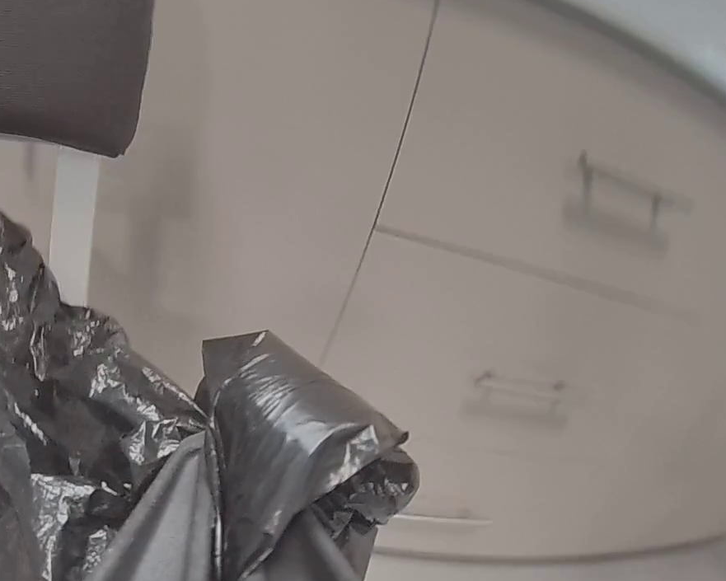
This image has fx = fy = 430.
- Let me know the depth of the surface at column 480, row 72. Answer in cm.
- 33.0 cm
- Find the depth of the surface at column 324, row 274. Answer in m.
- 0.392 m
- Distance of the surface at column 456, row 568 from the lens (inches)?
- 29.7 in
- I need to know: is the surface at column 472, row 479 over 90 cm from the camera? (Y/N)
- N
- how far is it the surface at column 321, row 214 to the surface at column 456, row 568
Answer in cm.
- 72.6 cm
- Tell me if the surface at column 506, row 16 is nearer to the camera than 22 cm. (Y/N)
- N
